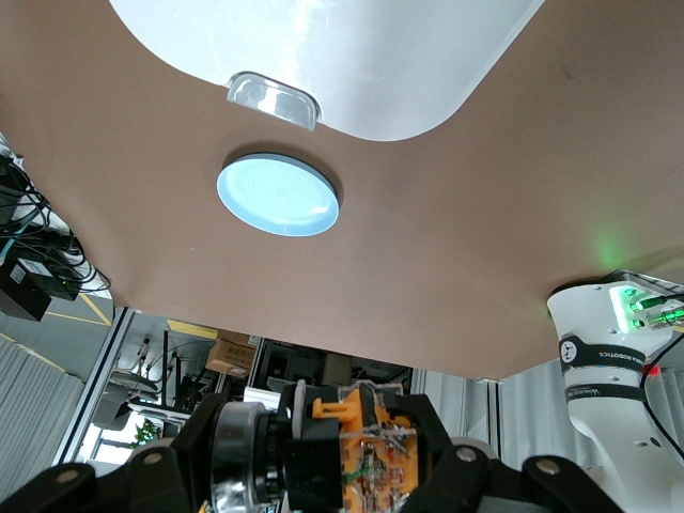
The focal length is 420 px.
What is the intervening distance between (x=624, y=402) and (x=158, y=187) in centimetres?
82.0

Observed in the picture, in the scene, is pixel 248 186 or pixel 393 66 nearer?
pixel 393 66

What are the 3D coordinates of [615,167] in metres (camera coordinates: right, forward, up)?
(0.332, 0.503, 0.112)

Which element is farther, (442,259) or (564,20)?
(442,259)

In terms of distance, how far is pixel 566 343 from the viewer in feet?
2.43

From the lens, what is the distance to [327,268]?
2.765 feet

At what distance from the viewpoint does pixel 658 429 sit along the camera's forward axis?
627mm

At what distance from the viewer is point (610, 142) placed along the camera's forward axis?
47.3 cm

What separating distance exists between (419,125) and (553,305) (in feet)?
2.07

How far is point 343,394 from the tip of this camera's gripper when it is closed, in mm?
28

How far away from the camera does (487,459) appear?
0.360 feet

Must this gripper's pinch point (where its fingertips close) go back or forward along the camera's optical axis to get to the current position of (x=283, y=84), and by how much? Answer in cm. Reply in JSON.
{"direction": "forward", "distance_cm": 12.6}

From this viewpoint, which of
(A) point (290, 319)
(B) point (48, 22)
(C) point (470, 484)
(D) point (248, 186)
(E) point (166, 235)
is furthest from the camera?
(A) point (290, 319)

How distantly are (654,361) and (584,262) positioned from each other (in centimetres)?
21.0

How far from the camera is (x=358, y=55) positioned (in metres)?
0.26

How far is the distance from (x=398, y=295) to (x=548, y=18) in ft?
2.01

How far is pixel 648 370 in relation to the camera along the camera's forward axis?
2.239 ft

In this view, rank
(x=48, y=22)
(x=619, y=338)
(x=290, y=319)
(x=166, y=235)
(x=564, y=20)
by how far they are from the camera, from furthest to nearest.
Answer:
(x=290, y=319), (x=166, y=235), (x=619, y=338), (x=48, y=22), (x=564, y=20)

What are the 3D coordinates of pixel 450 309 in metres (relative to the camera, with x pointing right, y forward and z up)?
(0.237, 0.925, -0.115)

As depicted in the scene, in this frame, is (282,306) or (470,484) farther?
(282,306)

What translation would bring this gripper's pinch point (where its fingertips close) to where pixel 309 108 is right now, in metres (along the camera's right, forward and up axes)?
(-0.015, 0.137, 0.169)

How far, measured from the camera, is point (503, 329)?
97.7 centimetres

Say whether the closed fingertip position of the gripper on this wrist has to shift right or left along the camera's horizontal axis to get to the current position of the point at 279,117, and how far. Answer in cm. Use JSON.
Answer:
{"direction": "left", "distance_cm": 3.7}

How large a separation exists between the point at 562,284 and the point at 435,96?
0.61 meters

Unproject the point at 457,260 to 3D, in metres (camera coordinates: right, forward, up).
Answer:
(0.203, 0.741, -0.004)

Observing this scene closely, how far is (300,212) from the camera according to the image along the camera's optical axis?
67.1cm

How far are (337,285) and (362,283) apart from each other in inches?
2.43
